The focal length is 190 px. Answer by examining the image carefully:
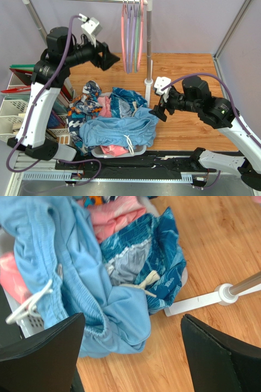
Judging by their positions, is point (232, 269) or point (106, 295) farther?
point (232, 269)

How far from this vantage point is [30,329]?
347mm

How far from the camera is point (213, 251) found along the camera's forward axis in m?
0.557

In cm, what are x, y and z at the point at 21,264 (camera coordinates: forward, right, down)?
(32.6, -18.8, -5.1)

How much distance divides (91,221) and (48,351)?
0.376 meters

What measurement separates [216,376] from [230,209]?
2.186 ft

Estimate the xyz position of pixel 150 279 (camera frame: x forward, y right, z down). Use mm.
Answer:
(382, 41, -30)

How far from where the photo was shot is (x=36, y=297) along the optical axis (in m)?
0.316

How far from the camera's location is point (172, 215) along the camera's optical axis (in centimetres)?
38.6

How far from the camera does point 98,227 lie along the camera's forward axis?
16.77 inches

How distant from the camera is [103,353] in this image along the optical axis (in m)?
0.333

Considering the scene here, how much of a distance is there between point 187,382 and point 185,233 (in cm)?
40.7

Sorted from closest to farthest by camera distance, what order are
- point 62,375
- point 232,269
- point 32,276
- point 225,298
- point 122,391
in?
point 62,375
point 32,276
point 122,391
point 225,298
point 232,269

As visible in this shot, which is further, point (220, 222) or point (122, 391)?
point (220, 222)

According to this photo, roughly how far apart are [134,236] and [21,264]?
230 mm

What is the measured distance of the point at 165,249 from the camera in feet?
1.296

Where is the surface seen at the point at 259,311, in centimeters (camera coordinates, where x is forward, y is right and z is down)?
(53.1, 37.0, 4.9)

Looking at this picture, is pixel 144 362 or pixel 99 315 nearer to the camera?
pixel 99 315

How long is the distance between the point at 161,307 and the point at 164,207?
35.9 centimetres

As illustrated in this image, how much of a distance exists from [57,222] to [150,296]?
22.8 centimetres

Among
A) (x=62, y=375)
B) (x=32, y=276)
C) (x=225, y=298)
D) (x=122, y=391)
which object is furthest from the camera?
(x=225, y=298)

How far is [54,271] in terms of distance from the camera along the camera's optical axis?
0.319 m

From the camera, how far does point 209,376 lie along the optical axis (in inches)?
3.64
